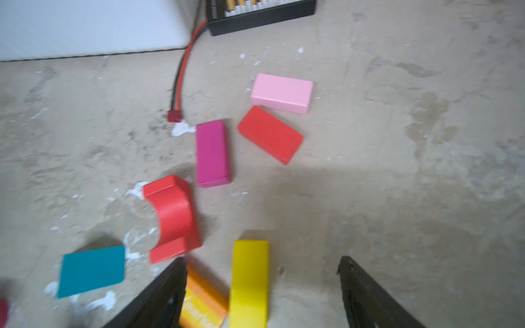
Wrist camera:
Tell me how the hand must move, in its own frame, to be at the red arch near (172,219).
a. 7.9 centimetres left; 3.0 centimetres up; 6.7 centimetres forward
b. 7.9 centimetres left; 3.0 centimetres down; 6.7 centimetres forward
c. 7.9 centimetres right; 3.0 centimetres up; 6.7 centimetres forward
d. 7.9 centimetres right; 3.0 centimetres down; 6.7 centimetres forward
b
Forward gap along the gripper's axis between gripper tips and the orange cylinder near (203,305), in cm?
1.9 centimetres
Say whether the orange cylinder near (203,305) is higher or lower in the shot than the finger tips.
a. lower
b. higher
a
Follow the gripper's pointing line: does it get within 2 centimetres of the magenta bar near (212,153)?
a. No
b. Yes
a
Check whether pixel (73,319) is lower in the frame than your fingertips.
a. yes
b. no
a
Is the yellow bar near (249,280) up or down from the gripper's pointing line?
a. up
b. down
b
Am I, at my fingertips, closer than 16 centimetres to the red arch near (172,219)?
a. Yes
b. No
a
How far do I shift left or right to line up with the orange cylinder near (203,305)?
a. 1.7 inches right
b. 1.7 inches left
b
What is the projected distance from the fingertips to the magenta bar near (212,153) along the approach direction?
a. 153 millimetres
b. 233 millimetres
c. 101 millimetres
c
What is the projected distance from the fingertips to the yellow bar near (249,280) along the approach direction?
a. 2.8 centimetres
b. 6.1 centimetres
a
